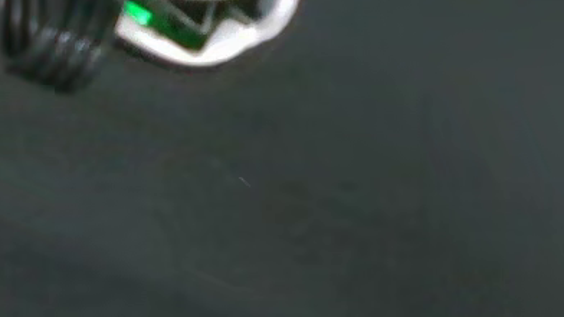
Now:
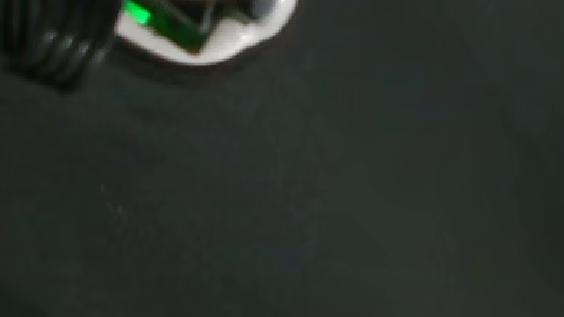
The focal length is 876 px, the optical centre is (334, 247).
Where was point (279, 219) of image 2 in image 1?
[418, 145]
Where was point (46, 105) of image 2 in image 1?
[141, 101]
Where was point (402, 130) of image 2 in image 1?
[539, 14]
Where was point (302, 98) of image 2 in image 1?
[412, 15]
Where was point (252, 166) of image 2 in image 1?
[373, 100]
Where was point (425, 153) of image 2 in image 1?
out of view
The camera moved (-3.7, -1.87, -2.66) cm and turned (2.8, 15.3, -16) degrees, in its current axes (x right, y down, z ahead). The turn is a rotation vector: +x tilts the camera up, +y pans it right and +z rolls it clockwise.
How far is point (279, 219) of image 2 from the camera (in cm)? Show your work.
Same point in image 1: (418, 145)
Lens distortion: small
Corrected for the turn = (418, 145) rotated by (-2.8, -15.3, 16) degrees = (205, 182)
Shift in x = 205 - 279 = -74 px
Pixels from centre = 205 - 334 = -129 px
Depth = (focal length * move right - pixels from centre * move ahead) / shift = (876 * (-3.7) - (-129) * (-2.66)) / (-74) = (-3241.2 - 343.14) / (-74) = -3584.34 / (-74) = 48.4 cm
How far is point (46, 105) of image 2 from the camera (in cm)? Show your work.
Same point in image 1: (141, 101)
Lens distortion: small
Corrected for the turn = (141, 101) rotated by (-2.8, -15.3, 16) degrees = (-72, 47)
Shift in x = -72 - 46 = -118 px
Pixels from centre = -72 - 334 = -406 px
Depth = (focal length * move right - pixels from centre * move ahead) / shift = (876 * (-3.7) - (-406) * (-2.66)) / (-118) = (-3241.2 - 1079.96) / (-118) = -4321.16 / (-118) = 36.6 cm
